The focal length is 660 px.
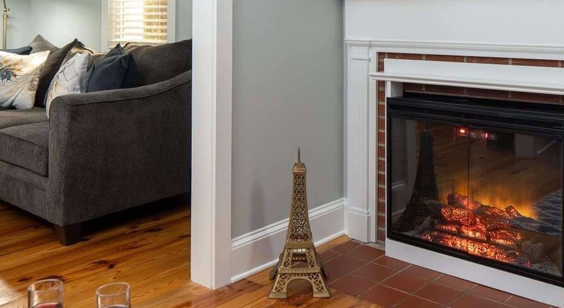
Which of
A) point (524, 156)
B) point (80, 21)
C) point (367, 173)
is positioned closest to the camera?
point (524, 156)

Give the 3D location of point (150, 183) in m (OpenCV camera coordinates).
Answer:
(-0.73, 0.16, 3.71)

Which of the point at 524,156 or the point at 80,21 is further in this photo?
the point at 80,21

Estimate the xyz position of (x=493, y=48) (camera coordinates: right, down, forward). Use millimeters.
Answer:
(904, -451, 2767)

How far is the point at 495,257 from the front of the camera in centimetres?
278

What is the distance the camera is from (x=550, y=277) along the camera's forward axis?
2574 mm

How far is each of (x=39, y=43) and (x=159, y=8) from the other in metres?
1.06

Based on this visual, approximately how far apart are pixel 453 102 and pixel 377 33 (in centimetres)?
57

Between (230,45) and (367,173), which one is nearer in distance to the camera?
(230,45)

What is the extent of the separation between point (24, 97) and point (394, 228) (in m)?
2.84

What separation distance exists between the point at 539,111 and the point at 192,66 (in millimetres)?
1440

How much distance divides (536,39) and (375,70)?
85 cm

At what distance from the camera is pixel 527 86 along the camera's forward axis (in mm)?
2630

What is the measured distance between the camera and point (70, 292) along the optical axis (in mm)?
2812

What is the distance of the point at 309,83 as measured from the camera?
127 inches

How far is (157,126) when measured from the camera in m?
3.67

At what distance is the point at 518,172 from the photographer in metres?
2.67

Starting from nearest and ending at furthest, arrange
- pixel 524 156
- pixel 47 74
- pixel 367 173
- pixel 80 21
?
pixel 524 156
pixel 367 173
pixel 47 74
pixel 80 21

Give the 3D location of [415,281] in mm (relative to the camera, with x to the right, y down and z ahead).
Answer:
(591, 561, 2898)

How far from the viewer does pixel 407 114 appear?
301cm

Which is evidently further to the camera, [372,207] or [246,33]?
[372,207]

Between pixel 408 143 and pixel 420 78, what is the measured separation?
1.01ft

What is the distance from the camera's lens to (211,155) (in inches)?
110
